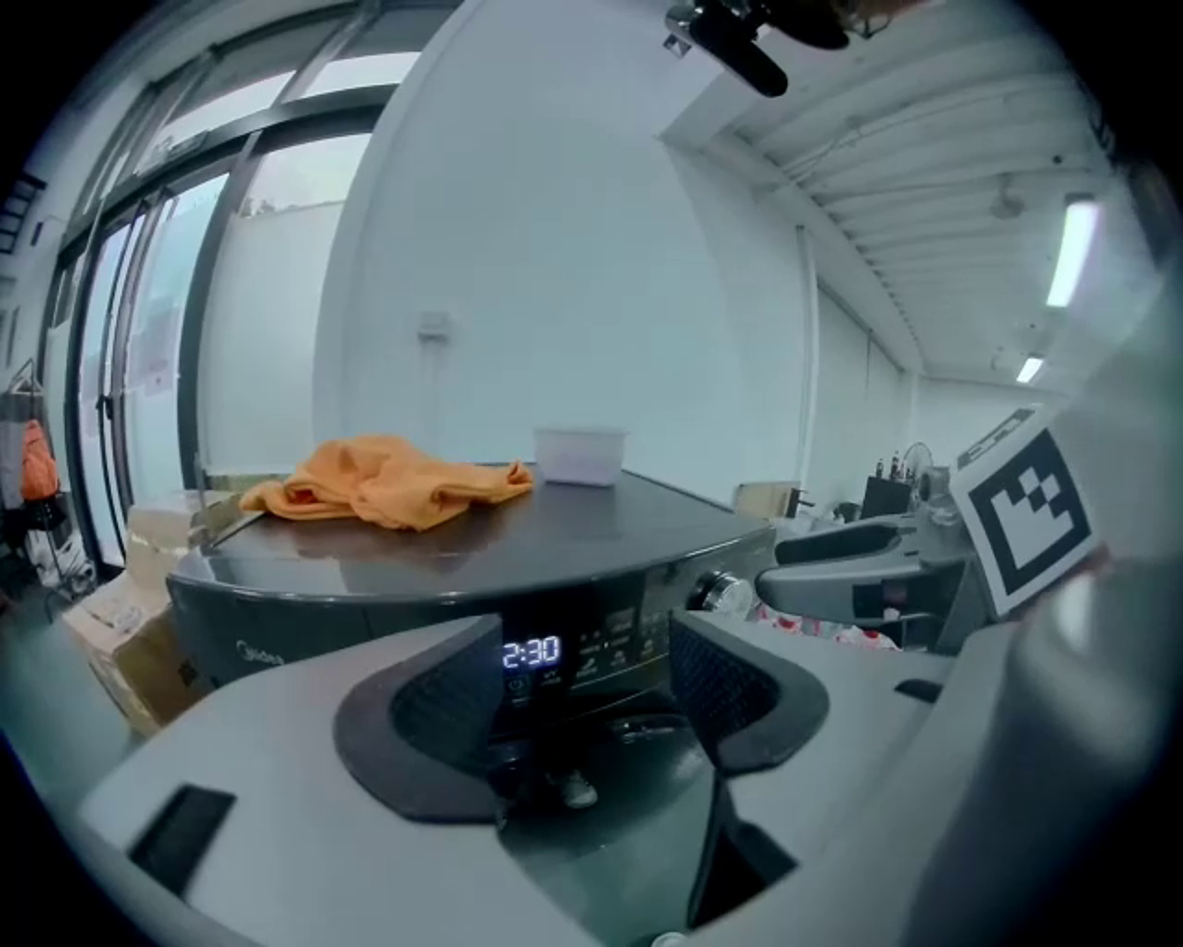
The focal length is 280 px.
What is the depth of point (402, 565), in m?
0.172
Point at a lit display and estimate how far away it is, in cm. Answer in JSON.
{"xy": [529, 653], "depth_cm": 16.8}
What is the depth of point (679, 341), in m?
1.012
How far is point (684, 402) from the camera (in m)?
1.078
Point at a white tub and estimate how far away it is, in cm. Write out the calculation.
Location: (581, 455)
Edge pixels: (535, 457), (621, 457)
Apparent span = 621 - 535 = 86 px
Real span ≈ 14.0 cm
Distance from the camera = focal length · real span / apparent span = 280 · 14.0 / 86 = 45.6 cm
